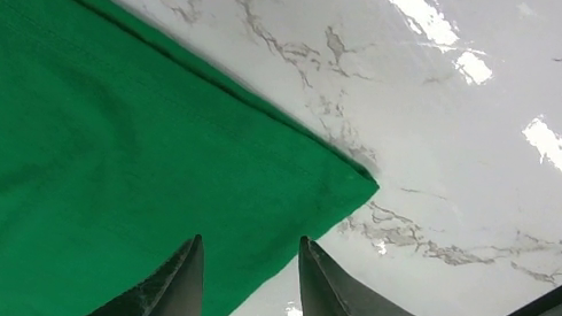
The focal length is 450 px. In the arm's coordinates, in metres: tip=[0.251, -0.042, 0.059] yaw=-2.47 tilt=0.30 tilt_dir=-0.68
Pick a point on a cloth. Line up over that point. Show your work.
Cloth: pixel (64, 143)
Spot straight below the gripper: (257, 173)
Offset right in the picture ≈ -0.080 m
Offset up in the picture ≈ 0.014 m
Picture right, in the arm's axes = (cos(yaw), sin(yaw)) = (cos(-2.47), sin(-2.47)) = (-0.783, -0.622)
Picture up, in the arm's axes = (-sin(yaw), cos(yaw)) = (0.622, -0.783)
Move = offset right × picture right + offset up × picture up = -0.080 × (-0.783, -0.622) + 0.014 × (0.622, -0.783) = (0.071, 0.039) m
Goal = tip + move = (0.251, -0.042) + (0.071, 0.039) = (0.322, -0.003) m
Distance to move = √(0.071² + 0.039²) = 0.081 m
Lined up already (within 0.02 m)? 0.081 ≥ 0.02, so no
